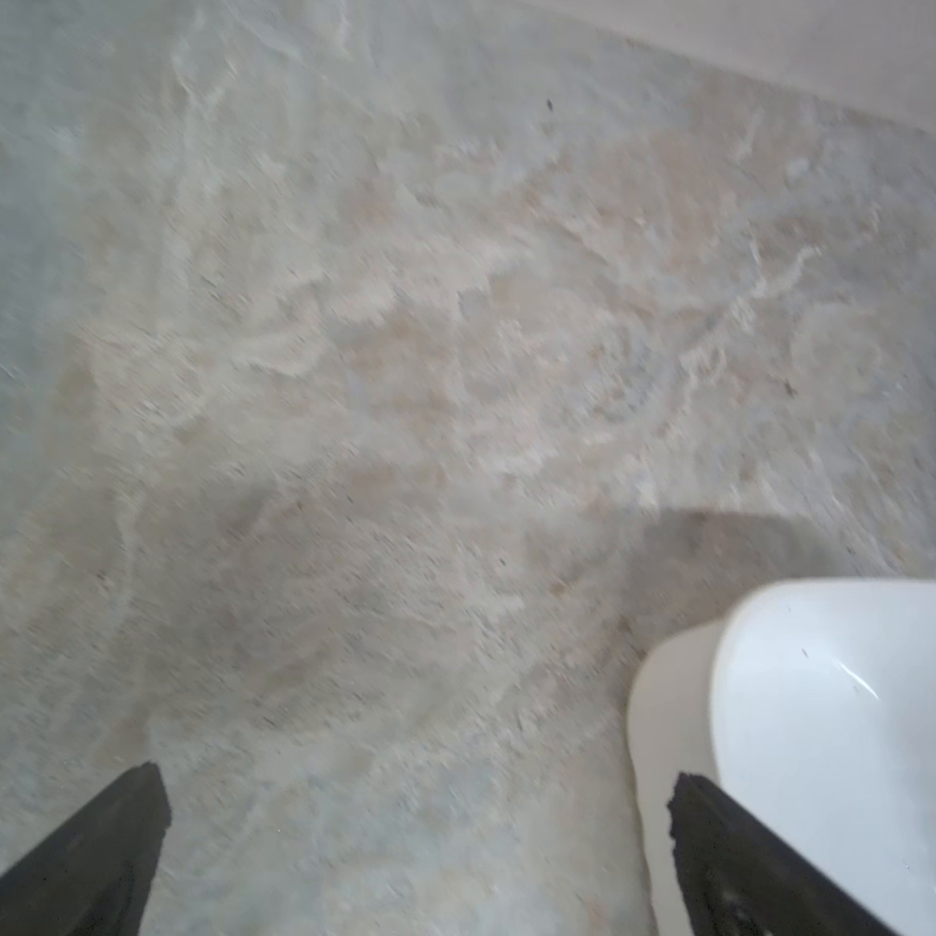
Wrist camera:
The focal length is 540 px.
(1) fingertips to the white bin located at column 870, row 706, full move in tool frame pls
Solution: Right by 20.3 centimetres, down by 11.6 centimetres and forward by 11.0 centimetres.
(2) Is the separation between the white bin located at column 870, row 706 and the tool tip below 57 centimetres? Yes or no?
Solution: Yes.
